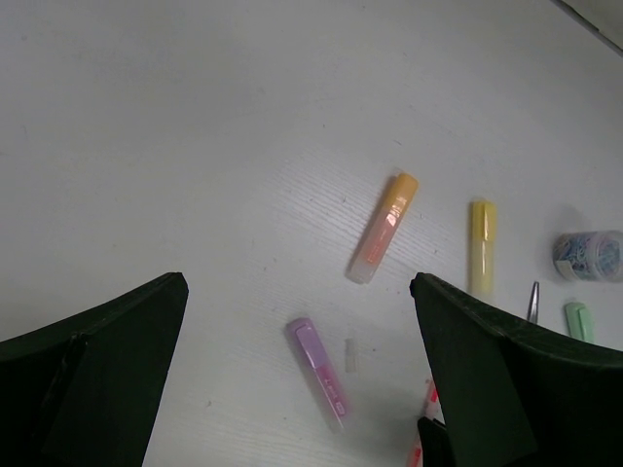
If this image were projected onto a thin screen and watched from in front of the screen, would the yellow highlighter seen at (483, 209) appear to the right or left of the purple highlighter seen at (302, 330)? right
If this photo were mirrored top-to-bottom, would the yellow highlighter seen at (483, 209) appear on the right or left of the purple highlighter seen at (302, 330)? right
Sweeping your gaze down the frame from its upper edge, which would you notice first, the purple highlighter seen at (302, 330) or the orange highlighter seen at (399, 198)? the orange highlighter
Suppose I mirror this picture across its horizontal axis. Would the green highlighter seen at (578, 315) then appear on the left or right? right
